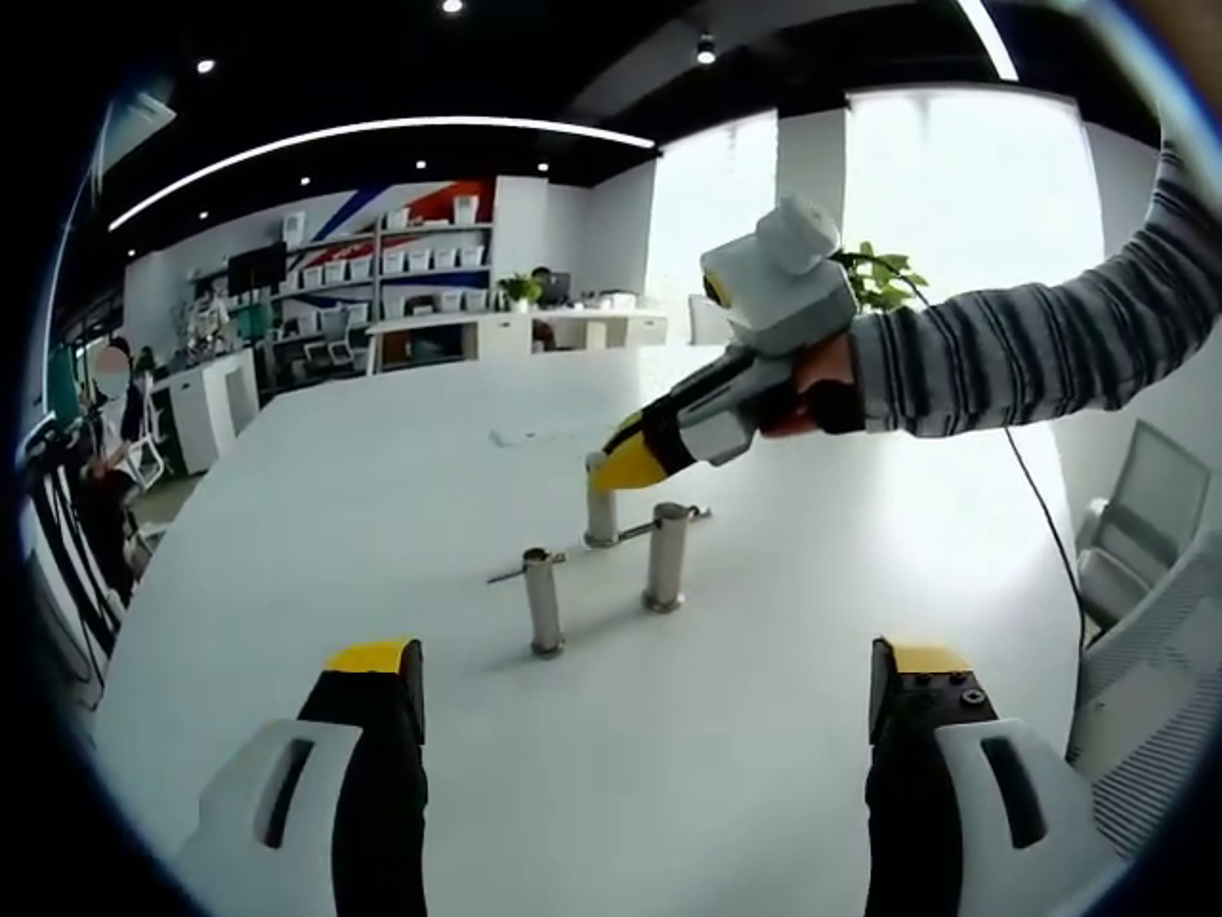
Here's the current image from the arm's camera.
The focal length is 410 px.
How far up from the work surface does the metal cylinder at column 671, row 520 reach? Approx. 66 mm.
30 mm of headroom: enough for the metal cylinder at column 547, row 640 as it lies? No.
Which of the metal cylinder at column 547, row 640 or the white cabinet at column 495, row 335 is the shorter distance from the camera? The metal cylinder.
